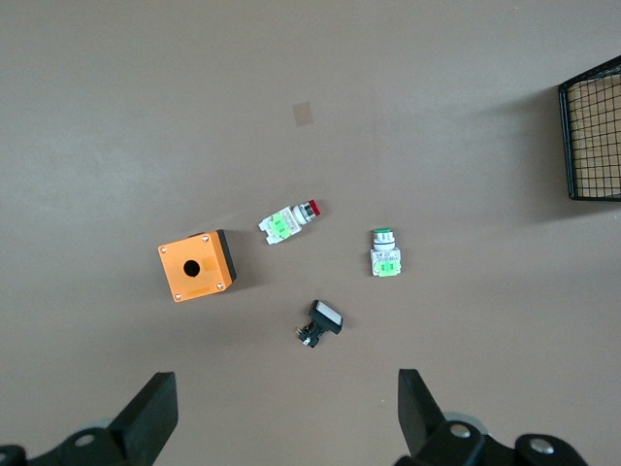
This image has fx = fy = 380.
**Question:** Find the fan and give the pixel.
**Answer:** no fan visible

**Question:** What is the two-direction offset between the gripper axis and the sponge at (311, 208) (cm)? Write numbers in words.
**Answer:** not in frame

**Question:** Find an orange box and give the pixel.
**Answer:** (196, 267)

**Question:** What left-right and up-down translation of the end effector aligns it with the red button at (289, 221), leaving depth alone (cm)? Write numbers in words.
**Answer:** left by two centimetres and up by five centimetres

